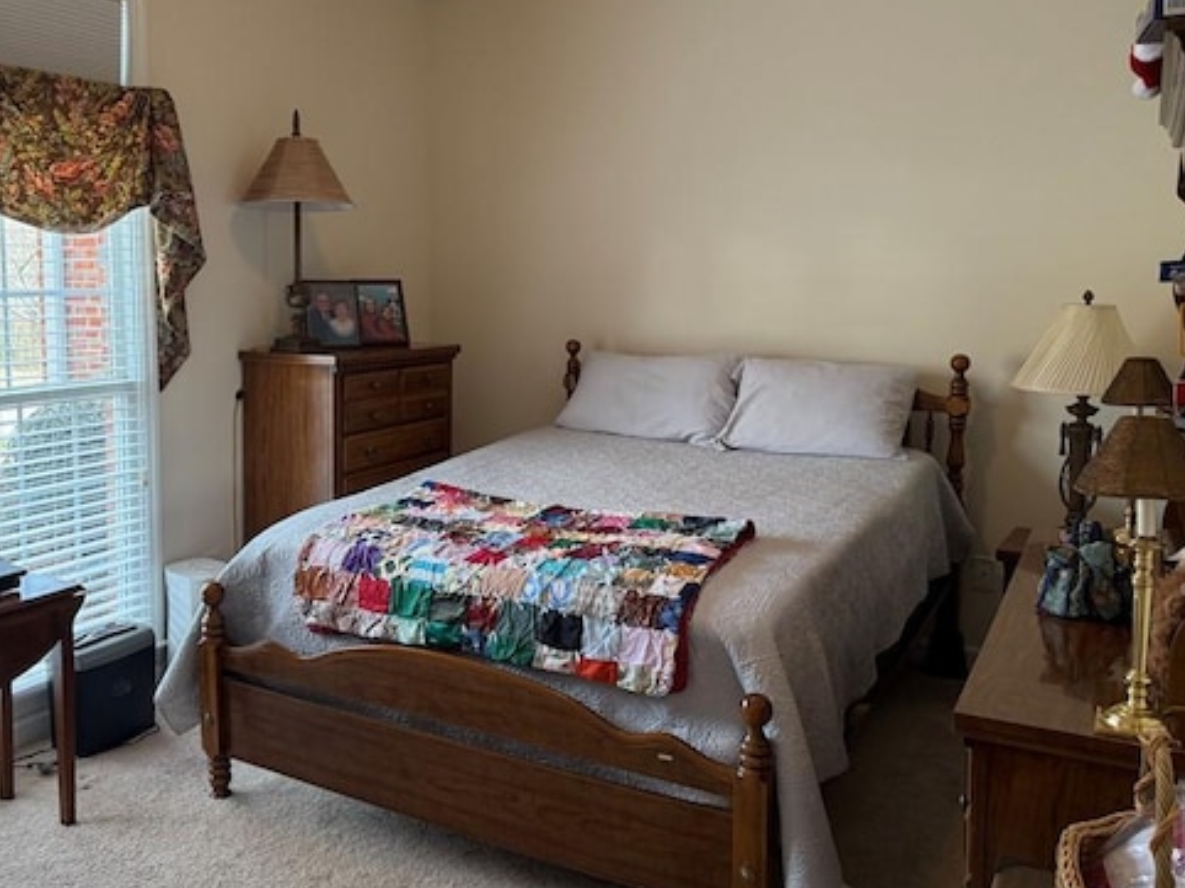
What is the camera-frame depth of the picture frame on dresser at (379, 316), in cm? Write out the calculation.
Opposite edges: (382, 279), (382, 346)
Physical span across the line of sight: about 25.6 cm
Span in the image = 346 - 279 = 67 px
Focal length: about 1060 px
Depth = focal length * physical span / span in the image = 1060 * 25.6 / 67 = 405.0 cm
